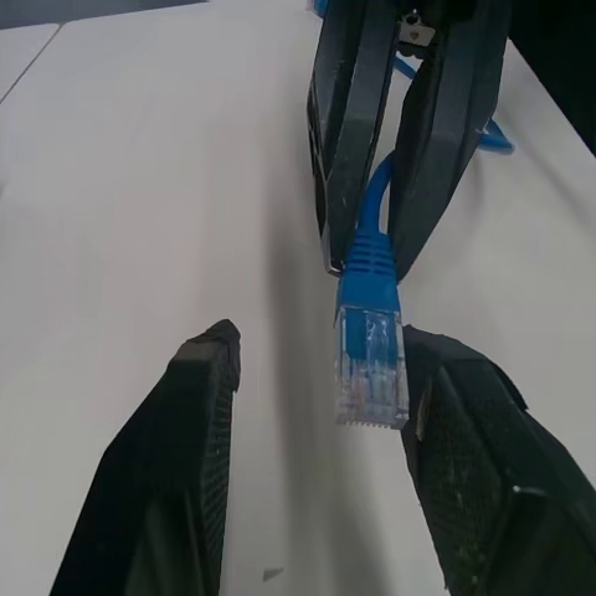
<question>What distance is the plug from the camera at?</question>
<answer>approx. 7.7cm</answer>
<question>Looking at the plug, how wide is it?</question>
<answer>approx. 1.1cm</answer>
